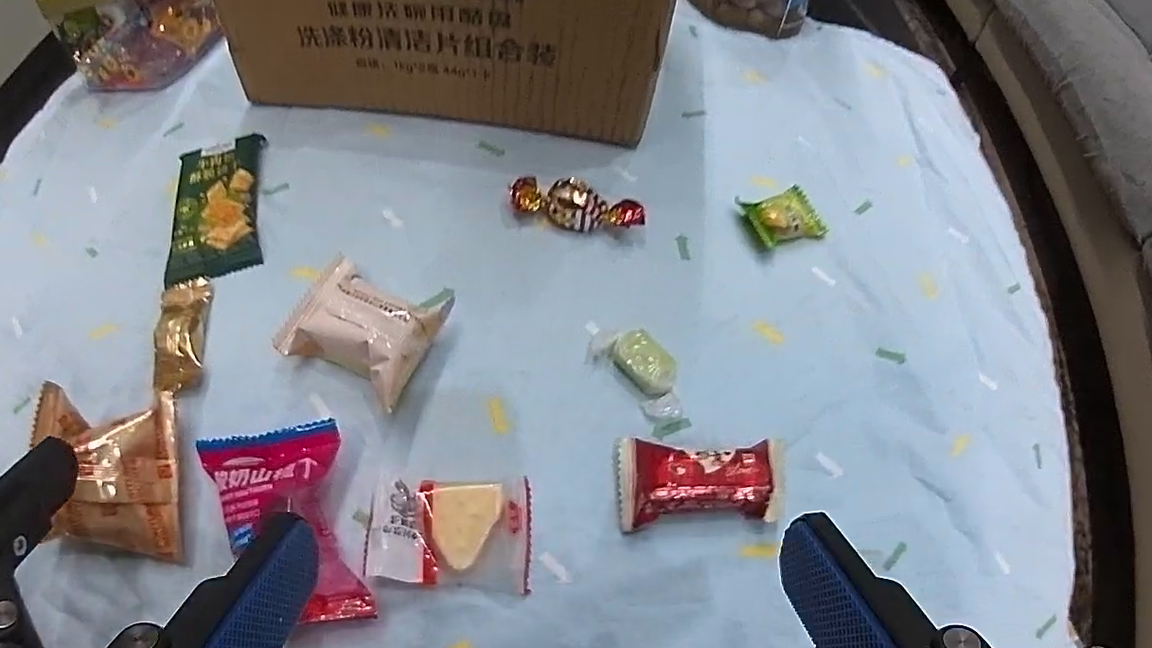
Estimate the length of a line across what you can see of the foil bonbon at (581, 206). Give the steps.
Real size: about 6.2 cm
Opposite edges: (510, 185), (641, 225)
Size in the image = sqrt((641 - 510)^2 + (225 - 185)^2) = 137 px
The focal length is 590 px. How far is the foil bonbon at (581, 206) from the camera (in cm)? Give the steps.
Distance from the camera = focal length * real size / size in the image = 590 * 6.2 / 137 = 26.7 cm
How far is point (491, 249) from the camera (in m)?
0.26
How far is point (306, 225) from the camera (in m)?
0.26
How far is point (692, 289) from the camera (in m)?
0.25
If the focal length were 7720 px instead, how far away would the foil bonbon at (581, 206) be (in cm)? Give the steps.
Distance from the camera = focal length * real size / size in the image = 7720 * 6.2 / 137 = 349.4 cm
